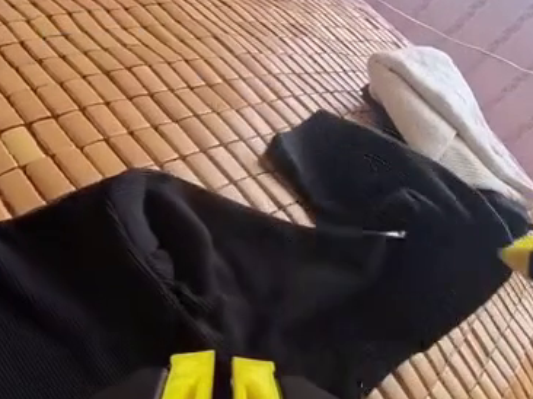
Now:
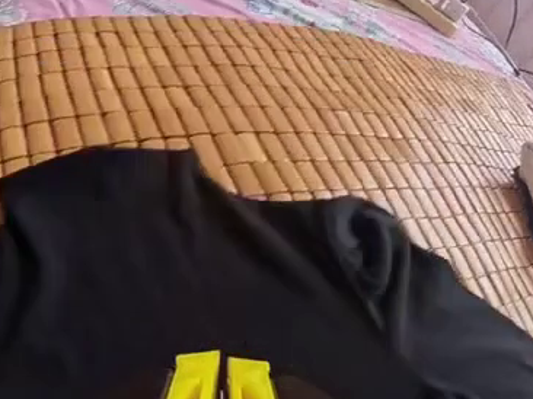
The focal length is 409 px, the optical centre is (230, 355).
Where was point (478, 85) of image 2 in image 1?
[306, 7]
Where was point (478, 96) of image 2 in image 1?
[308, 19]
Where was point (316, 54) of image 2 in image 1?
[105, 9]
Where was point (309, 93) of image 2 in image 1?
[97, 56]
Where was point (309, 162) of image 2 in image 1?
[101, 141]
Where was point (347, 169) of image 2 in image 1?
[154, 136]
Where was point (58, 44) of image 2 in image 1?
out of view
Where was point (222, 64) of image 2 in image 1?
out of view
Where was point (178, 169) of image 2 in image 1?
out of view
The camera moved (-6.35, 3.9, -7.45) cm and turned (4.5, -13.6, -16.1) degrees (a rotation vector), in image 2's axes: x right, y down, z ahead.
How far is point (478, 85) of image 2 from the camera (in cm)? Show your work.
In image 1: (306, 7)
Lens distortion: too large to triangulate
Depth by eye ≈ 61.9 cm
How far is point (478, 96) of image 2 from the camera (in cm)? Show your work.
In image 1: (308, 19)
Lens distortion: too large to triangulate
Depth by eye ≈ 59.3 cm
